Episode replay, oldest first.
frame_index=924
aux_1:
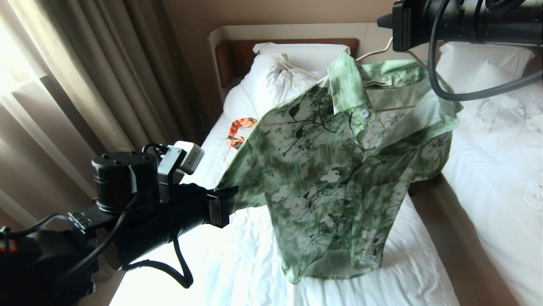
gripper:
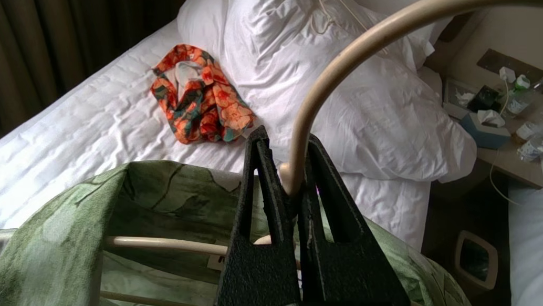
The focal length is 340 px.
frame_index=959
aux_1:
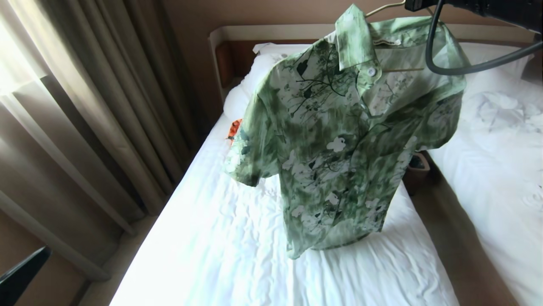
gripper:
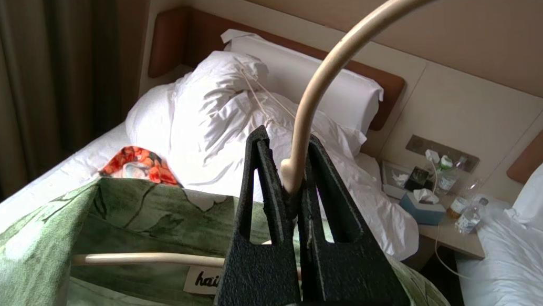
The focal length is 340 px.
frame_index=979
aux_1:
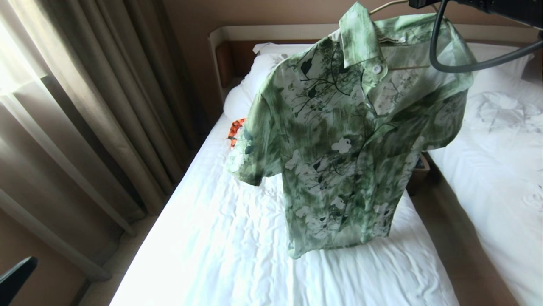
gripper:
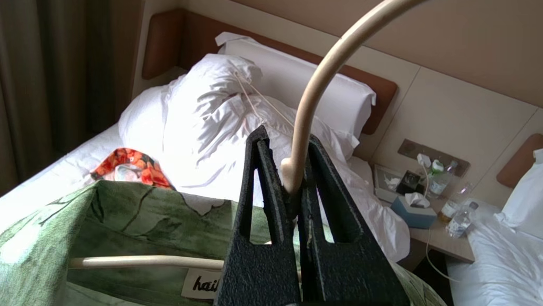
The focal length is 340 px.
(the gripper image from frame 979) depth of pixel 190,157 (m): 1.06
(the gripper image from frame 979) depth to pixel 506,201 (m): 1.79
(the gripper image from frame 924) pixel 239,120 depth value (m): 1.00
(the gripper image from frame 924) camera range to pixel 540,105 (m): 1.65
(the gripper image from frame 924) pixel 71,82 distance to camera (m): 1.74
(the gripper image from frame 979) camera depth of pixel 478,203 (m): 1.78
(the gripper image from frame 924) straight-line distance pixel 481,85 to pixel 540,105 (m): 0.28
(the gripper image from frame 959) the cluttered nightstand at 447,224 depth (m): 1.62
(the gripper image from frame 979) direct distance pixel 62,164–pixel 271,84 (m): 0.87
